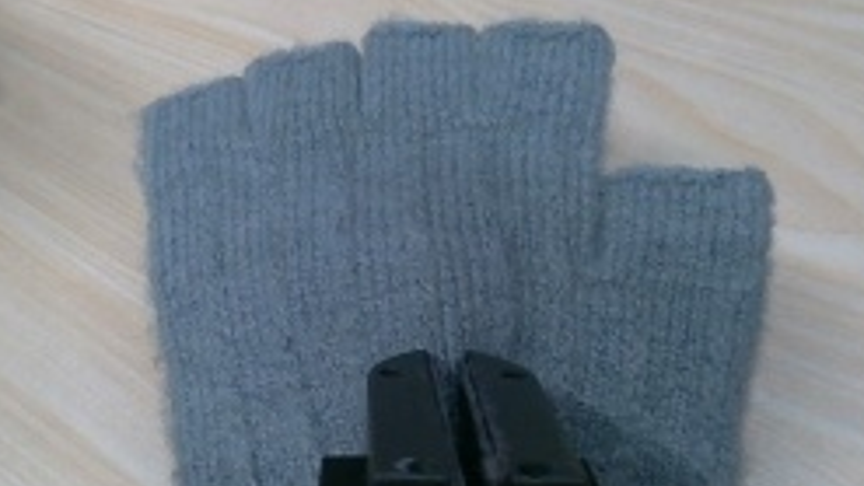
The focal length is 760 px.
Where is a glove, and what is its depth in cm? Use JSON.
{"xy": [452, 236], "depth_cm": 12.8}
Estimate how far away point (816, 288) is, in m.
0.159
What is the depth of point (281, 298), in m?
0.136
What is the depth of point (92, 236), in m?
0.203
